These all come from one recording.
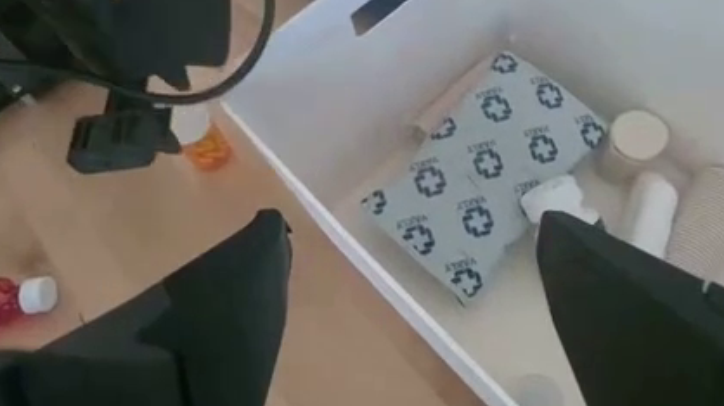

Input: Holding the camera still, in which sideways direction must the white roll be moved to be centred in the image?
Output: left
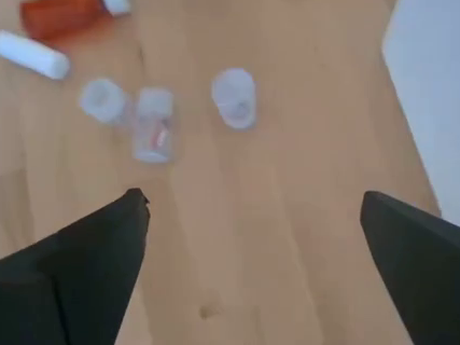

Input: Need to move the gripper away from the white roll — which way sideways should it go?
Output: right
